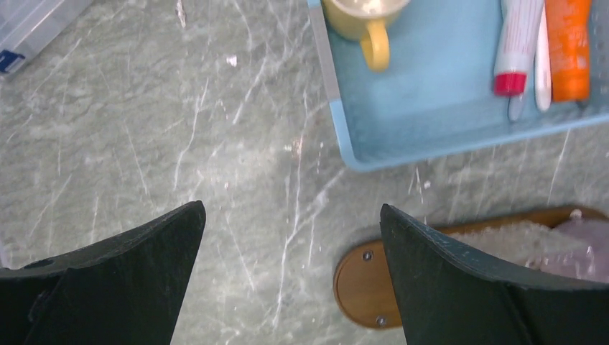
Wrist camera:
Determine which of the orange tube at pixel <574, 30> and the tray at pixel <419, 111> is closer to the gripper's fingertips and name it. The tray
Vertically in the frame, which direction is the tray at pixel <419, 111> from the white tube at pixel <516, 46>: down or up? Down
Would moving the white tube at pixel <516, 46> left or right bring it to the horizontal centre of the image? Left
